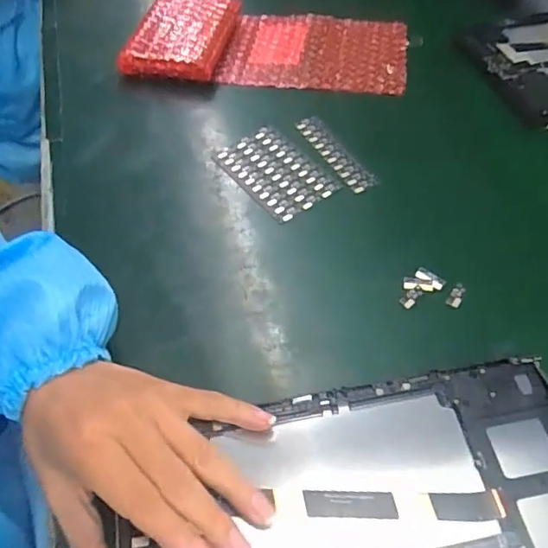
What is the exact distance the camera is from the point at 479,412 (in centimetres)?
29.9

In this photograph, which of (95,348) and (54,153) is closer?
(95,348)

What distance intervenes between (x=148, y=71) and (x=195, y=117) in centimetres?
7.5

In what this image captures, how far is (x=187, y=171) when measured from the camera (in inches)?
17.95

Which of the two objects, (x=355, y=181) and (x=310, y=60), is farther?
(x=310, y=60)

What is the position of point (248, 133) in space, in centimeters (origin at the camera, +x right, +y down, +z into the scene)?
(-2.3, -12.6, 48.3)

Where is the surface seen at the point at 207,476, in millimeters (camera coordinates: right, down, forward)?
(-33, 101, 268)

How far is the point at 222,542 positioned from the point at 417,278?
21.8 centimetres

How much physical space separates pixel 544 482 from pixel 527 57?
429mm

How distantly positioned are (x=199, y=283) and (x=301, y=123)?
18.7 cm

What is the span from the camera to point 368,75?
51.9cm

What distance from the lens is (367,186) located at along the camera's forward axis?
1.440 feet

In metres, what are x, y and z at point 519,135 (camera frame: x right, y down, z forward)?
(0.224, -0.127, 0.492)

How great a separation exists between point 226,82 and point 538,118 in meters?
0.292

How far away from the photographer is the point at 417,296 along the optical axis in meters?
0.374

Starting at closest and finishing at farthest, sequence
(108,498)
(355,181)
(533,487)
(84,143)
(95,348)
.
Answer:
(108,498)
(533,487)
(95,348)
(355,181)
(84,143)

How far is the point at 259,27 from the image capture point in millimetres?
579

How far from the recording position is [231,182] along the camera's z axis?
0.446 m

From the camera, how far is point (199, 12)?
561mm

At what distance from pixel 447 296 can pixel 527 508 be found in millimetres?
145

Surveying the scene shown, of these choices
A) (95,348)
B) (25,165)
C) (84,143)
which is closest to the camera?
(95,348)

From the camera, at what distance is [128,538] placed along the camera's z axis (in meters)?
0.266

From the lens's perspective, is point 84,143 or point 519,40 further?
point 519,40
